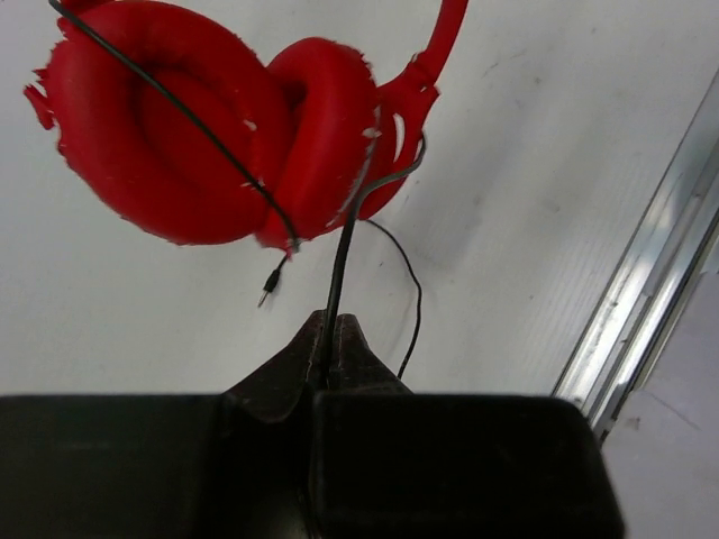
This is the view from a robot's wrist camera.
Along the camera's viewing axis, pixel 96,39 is 14.7 centimeters out.
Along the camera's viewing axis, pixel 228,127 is 17.6 centimeters out.
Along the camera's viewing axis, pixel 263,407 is 7.1 centimeters out.
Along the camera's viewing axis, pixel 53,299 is 43.8 centimeters out.
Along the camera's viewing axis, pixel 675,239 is 29.9 centimeters out.
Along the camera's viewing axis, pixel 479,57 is 34.1 centimeters out.
